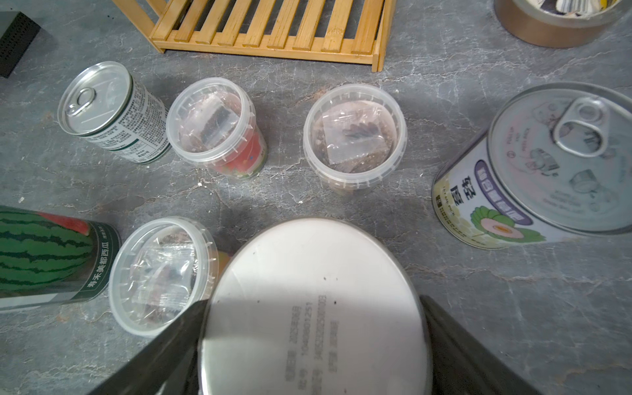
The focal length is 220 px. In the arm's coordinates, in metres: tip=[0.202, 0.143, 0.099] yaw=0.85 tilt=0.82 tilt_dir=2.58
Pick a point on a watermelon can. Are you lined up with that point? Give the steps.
Watermelon can: pixel (58, 252)
Spot straight below the gripper: (312, 317)
Gap right in the image ≈ -0.213 m
Gap up in the image ≈ 0.030 m
Image right, in the arm's axes = (cos(yaw), sin(yaw)) = (cos(0.85), sin(0.85)) = (0.660, 0.751)
Image up, in the arm's axes = (-sin(yaw), cos(yaw)) = (-0.751, 0.660)
Move = gap right × image right + gap up × image up = -0.213 × (0.660, 0.751) + 0.030 × (-0.751, 0.660) = (-0.163, -0.140) m
Target = tip + move = (0.202, 0.143) + (-0.163, -0.140) = (0.039, 0.003) m
Distance to move = √((-0.163)² + (-0.140)²) = 0.215 m
Lined up (within 0.02 m)? 0.215 ≥ 0.02, so no
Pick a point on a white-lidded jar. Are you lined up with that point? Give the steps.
White-lidded jar: pixel (214, 133)
Spot straight below the gripper: (312, 317)
Gap right in the image ≈ -0.083 m
Gap up in the image ≈ 0.113 m
Image right, in the arm's axes = (cos(yaw), sin(yaw)) = (cos(0.85), sin(0.85)) = (0.660, 0.751)
Image up, in the arm's axes = (-sin(yaw), cos(yaw)) = (-0.751, 0.660)
Move = gap right × image right + gap up × image up = -0.083 × (0.660, 0.751) + 0.113 × (-0.751, 0.660) = (-0.140, 0.012) m
Target = tip + move = (0.202, 0.143) + (-0.140, 0.012) = (0.062, 0.155) m
Distance to move = √((-0.140)² + 0.012²) = 0.141 m
Lined up (within 0.02 m)? 0.141 ≥ 0.02, so no
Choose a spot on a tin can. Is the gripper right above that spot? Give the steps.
Tin can: pixel (108, 111)
Spot straight below the gripper: (312, 317)
Gap right in the image ≈ -0.195 m
Gap up in the image ≈ 0.146 m
Image right, in the arm's axes = (cos(yaw), sin(yaw)) = (cos(0.85), sin(0.85)) = (0.660, 0.751)
Image up, in the arm's axes = (-sin(yaw), cos(yaw)) = (-0.751, 0.660)
Move = gap right × image right + gap up × image up = -0.195 × (0.660, 0.751) + 0.146 × (-0.751, 0.660) = (-0.238, -0.050) m
Target = tip + move = (0.202, 0.143) + (-0.238, -0.050) = (-0.036, 0.093) m
Distance to move = √((-0.238)² + (-0.050)²) = 0.243 m
Lined up (within 0.02 m)? 0.243 ≥ 0.02, so no
